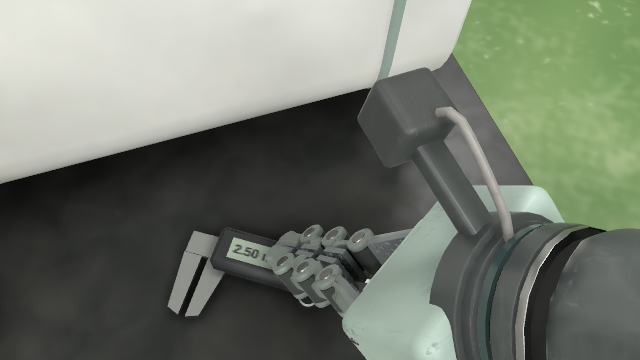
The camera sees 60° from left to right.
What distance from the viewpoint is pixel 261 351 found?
34.2cm

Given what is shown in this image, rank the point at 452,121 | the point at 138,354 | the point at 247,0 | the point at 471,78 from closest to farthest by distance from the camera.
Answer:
the point at 452,121 < the point at 247,0 < the point at 138,354 < the point at 471,78

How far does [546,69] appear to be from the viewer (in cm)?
166.1

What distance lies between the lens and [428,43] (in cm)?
36.3

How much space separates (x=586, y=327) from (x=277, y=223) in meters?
0.260

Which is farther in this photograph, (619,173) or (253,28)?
(619,173)

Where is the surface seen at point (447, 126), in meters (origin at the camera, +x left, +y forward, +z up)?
(-0.042, 0.186, 0.018)

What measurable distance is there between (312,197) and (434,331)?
0.223m

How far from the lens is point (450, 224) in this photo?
0.723 feet

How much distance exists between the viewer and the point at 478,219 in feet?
0.630

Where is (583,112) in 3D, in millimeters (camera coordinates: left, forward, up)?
(-747, 1587, 191)

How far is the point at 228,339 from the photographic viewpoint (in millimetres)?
344

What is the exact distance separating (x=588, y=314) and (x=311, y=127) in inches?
11.85

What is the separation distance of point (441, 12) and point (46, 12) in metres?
0.218

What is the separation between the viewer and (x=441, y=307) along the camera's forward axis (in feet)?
0.606

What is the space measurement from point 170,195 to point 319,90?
0.419 ft

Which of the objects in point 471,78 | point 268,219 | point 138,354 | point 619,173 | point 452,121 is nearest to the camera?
point 452,121

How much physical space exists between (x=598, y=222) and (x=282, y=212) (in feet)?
4.138

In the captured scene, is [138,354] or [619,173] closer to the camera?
[138,354]

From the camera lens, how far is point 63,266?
36.3cm

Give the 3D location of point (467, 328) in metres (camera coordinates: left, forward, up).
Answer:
(-0.047, 0.179, -0.047)

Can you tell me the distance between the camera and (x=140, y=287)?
358 millimetres
